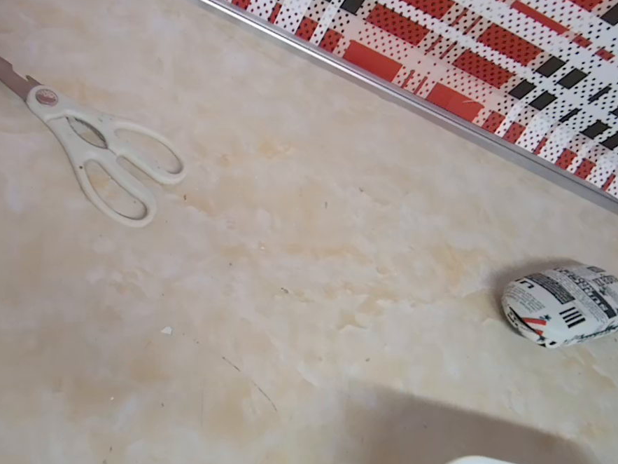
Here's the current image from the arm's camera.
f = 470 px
Between the surface at column 463, row 257 and the surface at column 372, row 371, what's closest to the camera? The surface at column 372, row 371 is closer to the camera.
What is the distance between the surface at column 372, row 371 and the surface at column 315, row 56, measured point to point? Best guess: 30.9 cm.
I'd like to know the distance between the surface at column 463, row 257 and the surface at column 146, row 413. I get 33.0 cm.
